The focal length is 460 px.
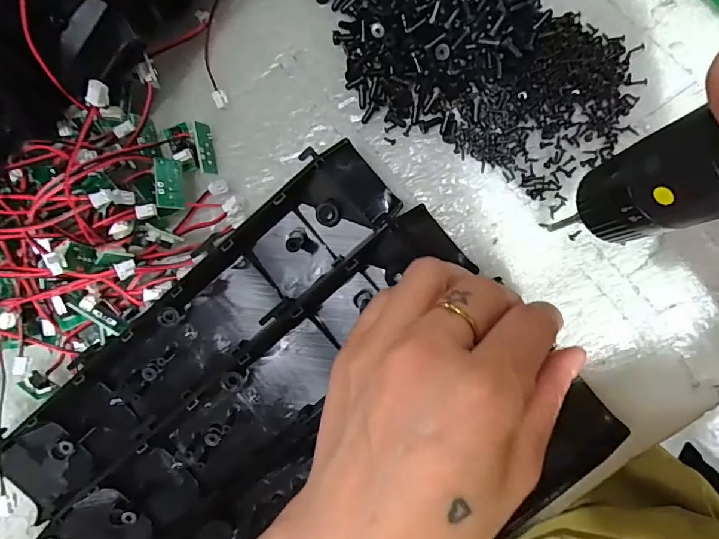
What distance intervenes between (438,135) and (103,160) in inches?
6.99

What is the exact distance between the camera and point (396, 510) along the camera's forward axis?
13.9cm

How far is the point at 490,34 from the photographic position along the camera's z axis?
0.775 feet

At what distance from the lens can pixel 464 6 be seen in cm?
23.5

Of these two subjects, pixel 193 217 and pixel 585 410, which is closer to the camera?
pixel 585 410

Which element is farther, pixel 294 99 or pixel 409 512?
pixel 294 99

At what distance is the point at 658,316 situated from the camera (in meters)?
0.228

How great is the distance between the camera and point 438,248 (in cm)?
24.2

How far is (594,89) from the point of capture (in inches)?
9.26

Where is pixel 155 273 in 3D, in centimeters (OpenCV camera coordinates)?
(-11.8, 0.3, 27.0)

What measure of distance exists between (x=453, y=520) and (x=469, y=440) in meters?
0.026

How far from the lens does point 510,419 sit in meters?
0.136

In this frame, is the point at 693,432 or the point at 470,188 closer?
the point at 470,188

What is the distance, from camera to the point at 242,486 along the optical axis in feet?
0.823

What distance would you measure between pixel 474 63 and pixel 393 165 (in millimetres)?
67

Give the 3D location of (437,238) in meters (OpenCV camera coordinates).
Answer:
(0.041, -0.016, 0.241)

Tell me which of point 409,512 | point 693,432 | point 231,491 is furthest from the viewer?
point 693,432

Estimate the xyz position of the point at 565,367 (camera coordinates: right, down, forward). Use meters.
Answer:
(0.080, 0.038, 0.179)

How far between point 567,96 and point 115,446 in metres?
0.320

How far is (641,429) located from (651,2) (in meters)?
0.217

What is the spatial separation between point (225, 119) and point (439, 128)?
0.122 m

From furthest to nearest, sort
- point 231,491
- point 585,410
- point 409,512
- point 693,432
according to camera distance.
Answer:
point 693,432, point 231,491, point 585,410, point 409,512

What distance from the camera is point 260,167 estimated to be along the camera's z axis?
0.266m
